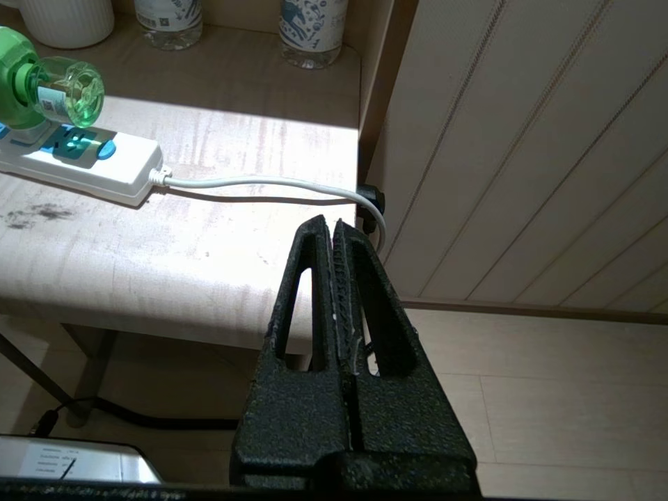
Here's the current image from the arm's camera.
**Distance between the spot at pixel 277,250 and the power strip located at 53,156 please
Answer in a sentence.**
The distance from the spot at pixel 277,250 to the power strip located at 53,156 is 0.197 metres.

**Could you check if the power strip located at 53,156 is closer to the camera than 0.2 metres? (Y/N)**
N

**How far back from the lens is the spot at pixel 630,93? Answer in a sentence.**
In this image, the depth of the spot at pixel 630,93 is roughly 0.662 metres.

**Which would the camera see as farther away: the spot at pixel 8,343 or the spot at pixel 148,432? Answer in a sentence.**
Of the spot at pixel 8,343 and the spot at pixel 148,432, the one with the larger depth is the spot at pixel 148,432.

**distance the spot at pixel 280,47 and the spot at pixel 8,343
Answer in a sentence.**
From the spot at pixel 280,47 to the spot at pixel 8,343 it is 0.667 metres.

**Given the spot at pixel 277,250 and the spot at pixel 589,71, return the one closer to the camera. Answer in a sentence.**
Of the spot at pixel 277,250 and the spot at pixel 589,71, the camera is closer to the spot at pixel 277,250.

